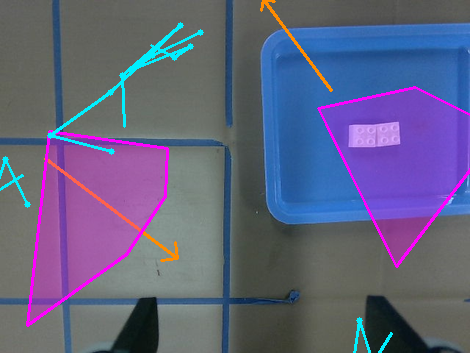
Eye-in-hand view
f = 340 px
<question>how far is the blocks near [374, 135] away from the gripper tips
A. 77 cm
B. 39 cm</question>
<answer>B</answer>
